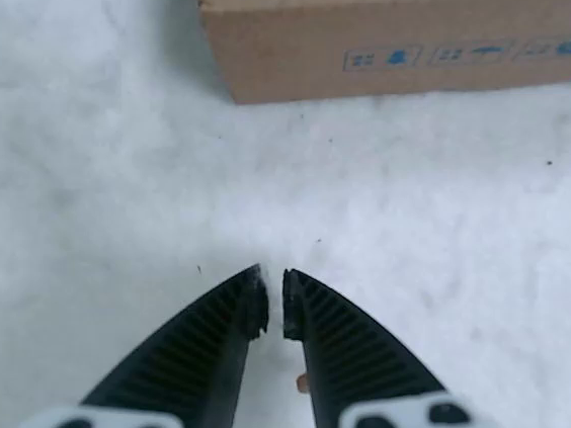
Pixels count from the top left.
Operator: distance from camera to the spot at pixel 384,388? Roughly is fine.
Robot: 9 cm.
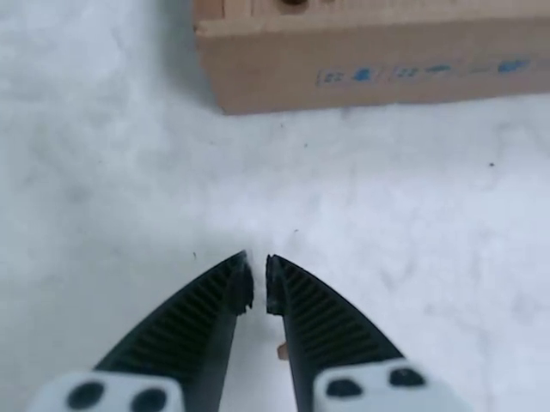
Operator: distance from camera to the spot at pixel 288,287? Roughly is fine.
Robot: 12 cm.
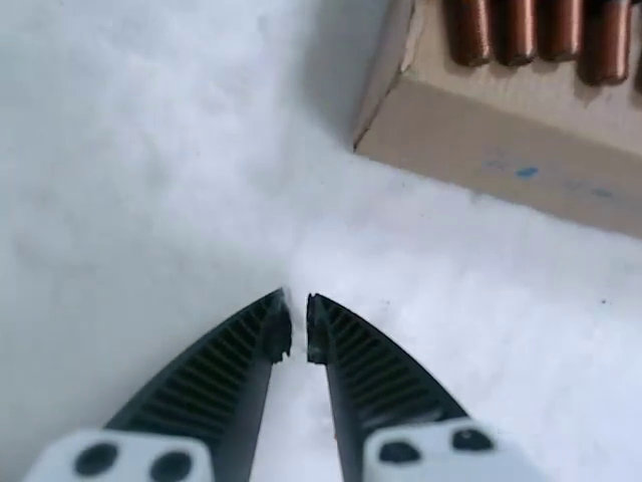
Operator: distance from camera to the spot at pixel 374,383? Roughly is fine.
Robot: 10 cm.
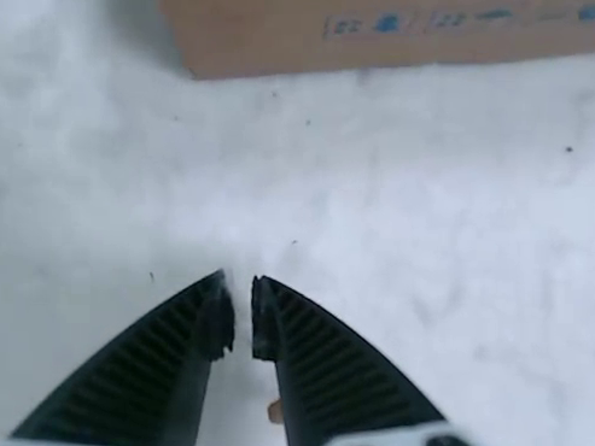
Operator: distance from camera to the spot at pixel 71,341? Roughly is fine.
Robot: 14 cm.
